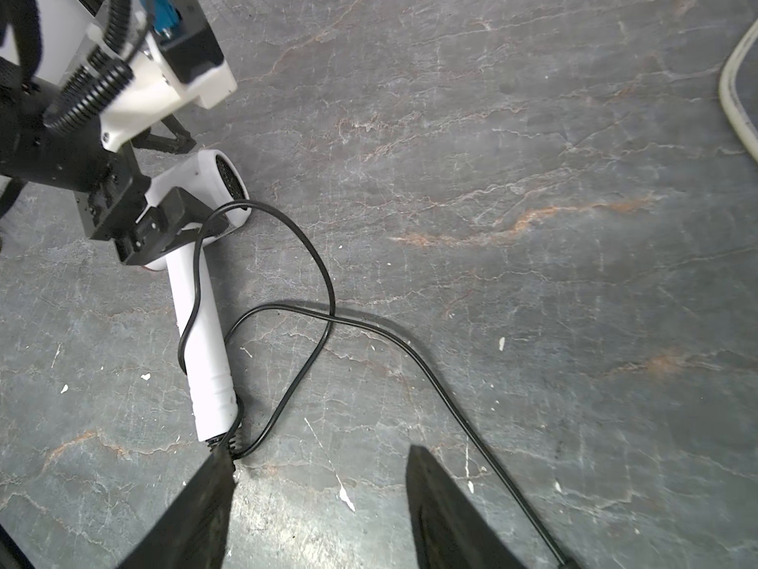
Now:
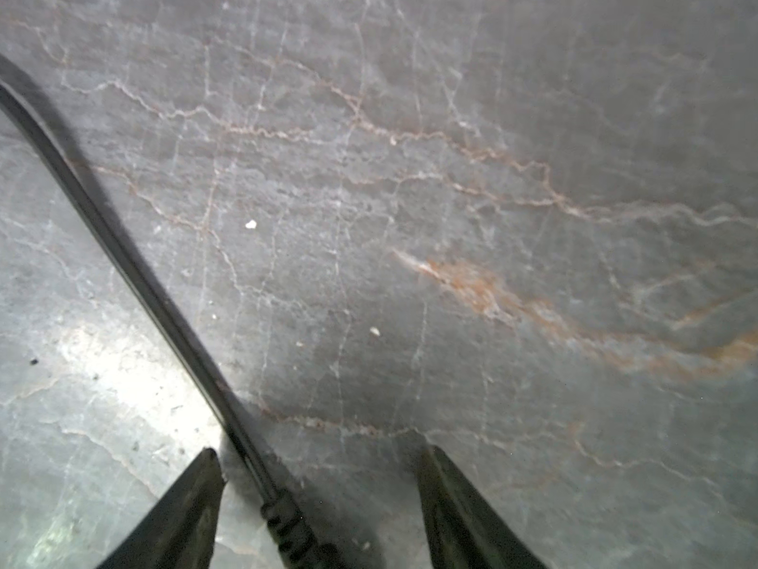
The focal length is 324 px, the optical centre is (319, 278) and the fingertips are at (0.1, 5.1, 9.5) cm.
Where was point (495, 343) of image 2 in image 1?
[431, 253]
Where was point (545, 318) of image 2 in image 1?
[446, 239]
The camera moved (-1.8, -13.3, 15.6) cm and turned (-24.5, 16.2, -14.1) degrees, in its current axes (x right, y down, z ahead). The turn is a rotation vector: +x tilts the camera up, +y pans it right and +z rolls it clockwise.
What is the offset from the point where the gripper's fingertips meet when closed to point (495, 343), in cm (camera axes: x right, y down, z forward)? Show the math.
In image 1: (431, 253)
Lens distortion: small
Corrected for the turn = (431, 253) rotated by (24.5, -16.2, 14.1) degrees = (362, 126)
Parallax in y = 126 − 343 = -217 px
Pixels from centre = 126 − 278 = -152 px
Depth = (focal length × move down − pixels from centre × move ahead) ÷ parallax = (324 × (-13.3) − (-152) × 15.6) ÷ (-217) = (-4309.2 − (-2371.2)) ÷ (-217) = -1938 ÷ (-217) = 8.9 cm
Right of the camera = (x − centre x) × depth ÷ focal length = (495 − 319) × 8.9 ÷ 324 = 4.8 cm
Down from the camera = (y − centre y) × depth ÷ focal length = (343 − 278) × 8.9 ÷ 324 = 1.8 cm
Offset = (right, down, depth) − fingertips = (4.8, 1.8, 8.9) − (0.1, 5.1, 9.5) = (4.7, -3.3, -0.6) cm
Between the fingers? no
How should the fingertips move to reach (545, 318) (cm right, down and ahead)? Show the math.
In image 1: (446, 239)
Lens distortion: small
Corrected for the turn = (446, 239) rotated by (24.5, -16.2, 14.1) degrees = (382, 116)
Parallax in y = 116 − 318 = -202 px
Pixels from centre = 116 − 278 = -162 px
Depth = (focal length × move down − pixels from centre × move ahead) ÷ parallax = (324 × (-13.3) − (-162) × 15.6) ÷ (-202) = (-4309.2 − (-2527.2)) ÷ (-202) = -1782 ÷ (-202) = 8.8 cm
Right of the camera = (x − centre x) × depth ÷ focal length = (545 − 319) × 8.8 ÷ 324 = 6.1 cm
Down from the camera = (y − centre y) × depth ÷ focal length = (318 − 278) × 8.8 ÷ 324 = 1.1 cm
Offset = (right, down, depth) − fingertips = (6.1, 1.1, 8.8) − (0.1, 5.1, 9.5) = (6.0, -4.0, -0.7) cm
Between the fingers? no
